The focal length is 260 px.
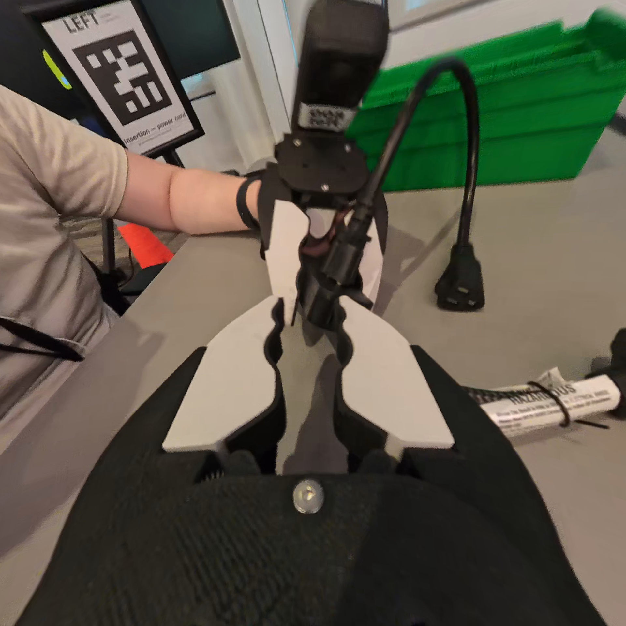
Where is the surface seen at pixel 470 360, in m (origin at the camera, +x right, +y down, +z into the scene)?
(0.106, 0.032, 0.176)

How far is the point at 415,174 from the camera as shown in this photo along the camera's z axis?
32.8 cm

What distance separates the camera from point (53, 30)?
0.564 metres

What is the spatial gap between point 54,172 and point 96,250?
269.7cm

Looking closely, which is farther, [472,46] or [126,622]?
[472,46]

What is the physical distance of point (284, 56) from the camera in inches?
84.36

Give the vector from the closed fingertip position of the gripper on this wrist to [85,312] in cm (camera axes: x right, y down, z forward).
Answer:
(-32.7, 0.5, 23.3)

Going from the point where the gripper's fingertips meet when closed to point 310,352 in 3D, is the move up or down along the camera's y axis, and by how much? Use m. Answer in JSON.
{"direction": "down", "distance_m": 0.038}

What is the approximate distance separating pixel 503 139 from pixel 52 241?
535 millimetres

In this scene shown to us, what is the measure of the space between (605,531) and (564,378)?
0.240 feet

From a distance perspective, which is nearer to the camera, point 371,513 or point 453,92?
point 371,513

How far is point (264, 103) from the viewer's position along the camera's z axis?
208.7 centimetres

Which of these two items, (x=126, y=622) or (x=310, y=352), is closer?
(x=126, y=622)

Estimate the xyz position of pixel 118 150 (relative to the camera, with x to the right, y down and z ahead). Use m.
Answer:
(-0.269, -0.224, 0.363)

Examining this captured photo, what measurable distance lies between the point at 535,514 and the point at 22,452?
1.111 feet

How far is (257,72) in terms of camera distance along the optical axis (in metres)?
2.115

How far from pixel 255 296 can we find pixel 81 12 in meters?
0.834

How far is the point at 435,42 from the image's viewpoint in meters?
1.951

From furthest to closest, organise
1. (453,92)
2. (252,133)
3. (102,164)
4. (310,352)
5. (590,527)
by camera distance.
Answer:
1. (252,133)
2. (102,164)
3. (453,92)
4. (310,352)
5. (590,527)

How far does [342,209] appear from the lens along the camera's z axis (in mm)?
212

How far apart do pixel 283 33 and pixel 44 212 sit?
2.689m

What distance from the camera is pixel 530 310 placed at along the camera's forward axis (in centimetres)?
18.9

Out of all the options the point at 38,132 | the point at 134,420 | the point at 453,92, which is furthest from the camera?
the point at 38,132

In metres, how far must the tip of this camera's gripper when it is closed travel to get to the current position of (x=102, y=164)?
0.394

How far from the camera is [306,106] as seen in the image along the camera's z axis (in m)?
0.176

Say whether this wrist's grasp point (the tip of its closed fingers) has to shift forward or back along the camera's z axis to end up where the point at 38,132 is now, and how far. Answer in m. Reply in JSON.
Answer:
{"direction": "forward", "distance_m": 0.159}

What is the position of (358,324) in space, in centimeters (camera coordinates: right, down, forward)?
(1.8, 0.5, 10.6)
